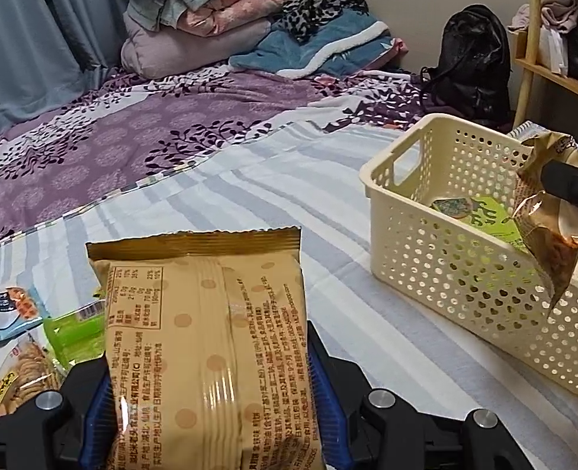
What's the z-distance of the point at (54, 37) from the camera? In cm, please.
I'd estimate 100.1 centimetres.

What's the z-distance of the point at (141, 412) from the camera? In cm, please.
I'd estimate 7.5 centimetres.

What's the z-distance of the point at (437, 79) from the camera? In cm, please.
I'd estimate 87.5 centimetres.

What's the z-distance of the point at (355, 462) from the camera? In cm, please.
I'd estimate 6.5 centimetres.

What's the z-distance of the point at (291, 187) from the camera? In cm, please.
I'd estimate 48.8 centimetres.

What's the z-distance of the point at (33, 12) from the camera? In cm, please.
I'd estimate 90.6 centimetres.

